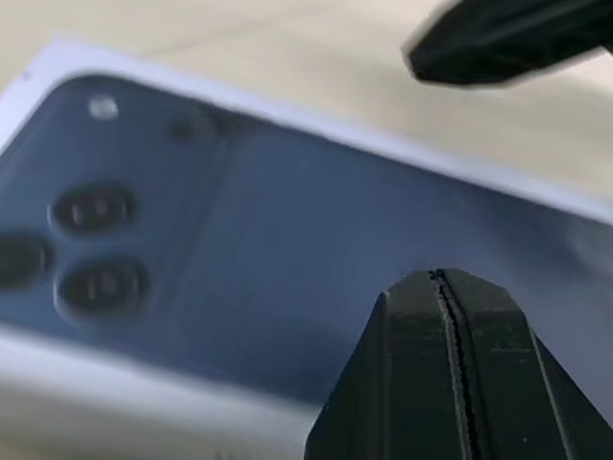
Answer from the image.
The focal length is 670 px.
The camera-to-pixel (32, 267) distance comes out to 0.131 metres.
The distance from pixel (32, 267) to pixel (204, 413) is 0.044 metres.
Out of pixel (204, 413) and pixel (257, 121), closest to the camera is pixel (204, 413).
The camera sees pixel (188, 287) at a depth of 0.137 metres.
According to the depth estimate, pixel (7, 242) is 0.135 metres from the camera.
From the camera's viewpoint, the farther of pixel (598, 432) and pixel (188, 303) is pixel (188, 303).
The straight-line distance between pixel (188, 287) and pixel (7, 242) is 0.036 metres.
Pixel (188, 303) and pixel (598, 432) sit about 0.089 metres from each other.
